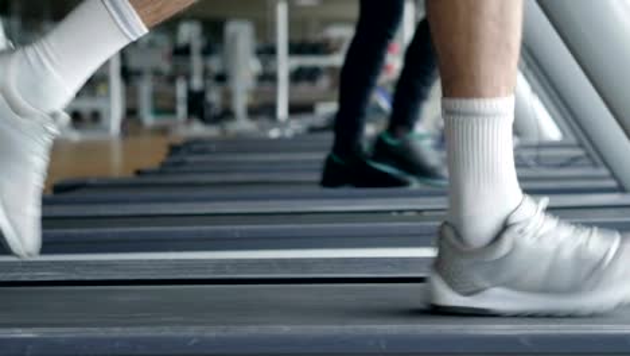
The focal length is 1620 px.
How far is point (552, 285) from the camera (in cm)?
214.3
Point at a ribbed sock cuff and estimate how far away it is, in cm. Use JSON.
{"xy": [478, 107], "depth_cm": 214.6}
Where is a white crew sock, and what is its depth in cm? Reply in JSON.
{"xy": [481, 166], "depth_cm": 215.2}
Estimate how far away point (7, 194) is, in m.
2.239
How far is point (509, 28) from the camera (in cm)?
214.1
